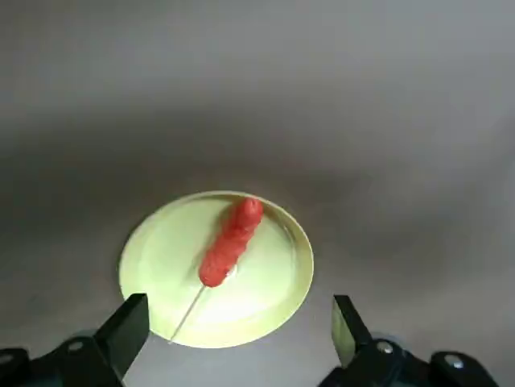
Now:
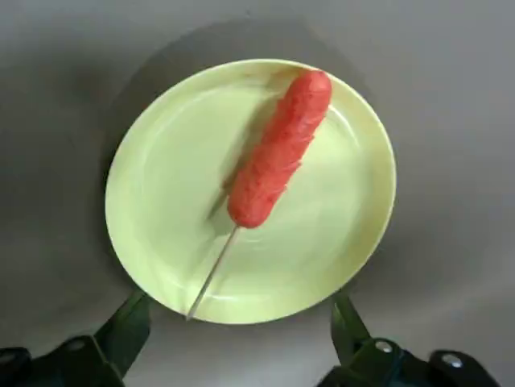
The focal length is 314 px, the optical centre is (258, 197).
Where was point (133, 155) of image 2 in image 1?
[140, 240]
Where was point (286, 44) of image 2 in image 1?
[238, 175]
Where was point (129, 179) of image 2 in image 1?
[137, 253]
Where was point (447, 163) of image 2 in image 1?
[358, 243]
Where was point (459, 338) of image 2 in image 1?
hidden
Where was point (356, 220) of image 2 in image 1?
[289, 282]
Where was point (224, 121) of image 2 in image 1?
[198, 220]
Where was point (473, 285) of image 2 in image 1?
[393, 328]
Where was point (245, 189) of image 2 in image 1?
[208, 264]
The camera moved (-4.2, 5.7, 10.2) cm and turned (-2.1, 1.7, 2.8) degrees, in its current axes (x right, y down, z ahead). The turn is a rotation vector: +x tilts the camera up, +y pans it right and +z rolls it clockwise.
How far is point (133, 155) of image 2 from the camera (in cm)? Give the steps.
Same point in image 1: (140, 240)
Lens distortion: small
With the camera's turn undone = (140, 240) rotated by (2.1, -1.7, -2.8) degrees = (132, 235)
Shift in y = 235 - 155 = 80 px
Pixels from centre = 235 - 197 = 38 px
Depth = (focal length * move down - pixels from centre * move ahead) / shift = (314 * 5.7 - 38 * 10.2) / 80 = (1789.8 - 387.6) / 80 = 1402.2 / 80 = 17.5 cm
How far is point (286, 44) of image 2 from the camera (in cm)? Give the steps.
Same point in image 1: (238, 175)
Lens distortion: small
With the camera's turn undone = (238, 175) rotated by (2.1, -1.7, -2.8) degrees = (227, 165)
Shift in y = 165 - 44 = 121 px
Pixels from centre = 165 - 197 = -32 px
Depth = (focal length * move down - pixels from centre * move ahead) / shift = (314 * 5.7 - (-32) * 10.2) / 121 = (1789.8 - (-326.4)) / 121 = 2116.2 / 121 = 17.5 cm
